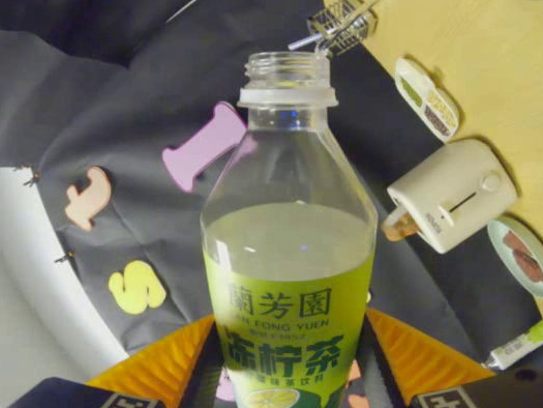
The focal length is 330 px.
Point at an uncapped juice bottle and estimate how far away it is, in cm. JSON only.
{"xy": [288, 252], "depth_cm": 9.1}
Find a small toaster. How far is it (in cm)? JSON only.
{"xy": [451, 193], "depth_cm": 48.7}
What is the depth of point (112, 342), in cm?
112.5
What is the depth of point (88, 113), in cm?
100.6
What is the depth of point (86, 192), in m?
1.062
